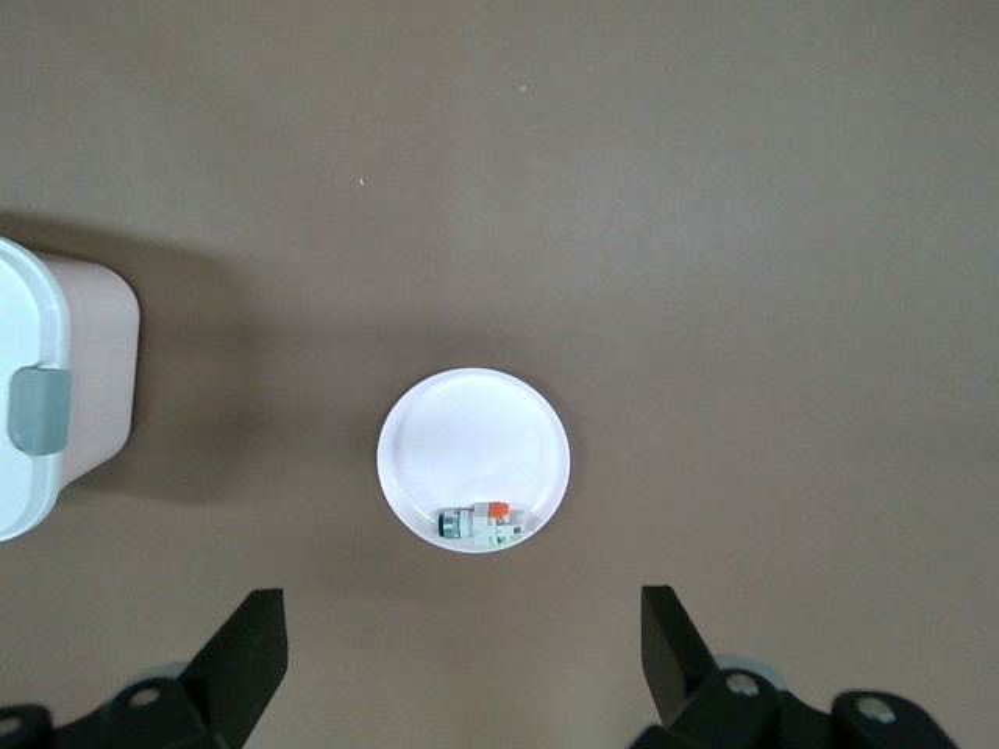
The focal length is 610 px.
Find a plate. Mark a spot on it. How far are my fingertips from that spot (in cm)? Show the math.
Where the fingertips would meet: at (463, 596), depth ≈ 16.4 cm
Plate: at (473, 437), depth ≈ 58.3 cm
Ahead = object depth - fingertip depth = 58.3 - 16.4 = 41.9 cm
Right of the fingertips ≈ -1.8 cm
Down from the fingertips ≈ -0.1 cm
Total distance = √(ahead² + right² + down²) = √(41.9² + (-1.8)² + (-0.1)²) = 41.9 cm
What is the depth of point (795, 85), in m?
0.525
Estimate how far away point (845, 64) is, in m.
0.521
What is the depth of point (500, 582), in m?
0.617
